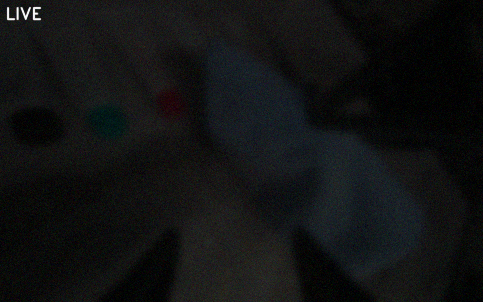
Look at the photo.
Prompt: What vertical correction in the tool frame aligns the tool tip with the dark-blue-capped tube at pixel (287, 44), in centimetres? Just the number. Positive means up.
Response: 10.4

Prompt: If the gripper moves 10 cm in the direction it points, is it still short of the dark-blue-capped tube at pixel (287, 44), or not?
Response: Yes.

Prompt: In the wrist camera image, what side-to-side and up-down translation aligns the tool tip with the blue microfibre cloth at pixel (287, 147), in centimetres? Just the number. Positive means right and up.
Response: 4.0, 2.4

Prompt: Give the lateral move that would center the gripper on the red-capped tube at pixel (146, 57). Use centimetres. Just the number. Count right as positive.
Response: -10.6

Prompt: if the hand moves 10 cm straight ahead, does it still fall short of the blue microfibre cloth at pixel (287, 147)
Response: No.

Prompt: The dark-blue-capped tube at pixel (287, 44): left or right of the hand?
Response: right

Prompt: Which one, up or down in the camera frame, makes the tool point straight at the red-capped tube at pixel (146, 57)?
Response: up

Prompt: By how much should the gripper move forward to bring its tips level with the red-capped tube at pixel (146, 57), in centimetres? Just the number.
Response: 15.0

